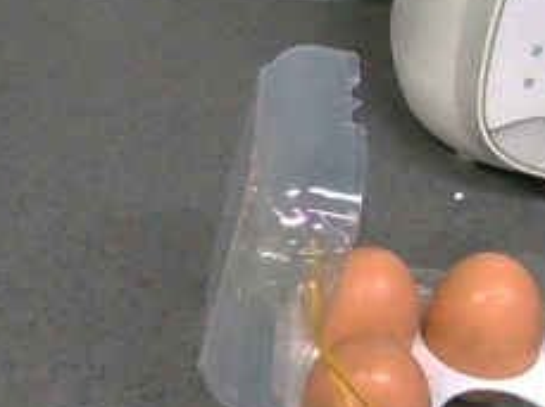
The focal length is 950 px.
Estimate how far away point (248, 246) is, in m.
0.26
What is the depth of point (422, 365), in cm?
33.0
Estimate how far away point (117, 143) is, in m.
0.52
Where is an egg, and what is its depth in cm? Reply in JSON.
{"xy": [481, 327], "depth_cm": 32.2}
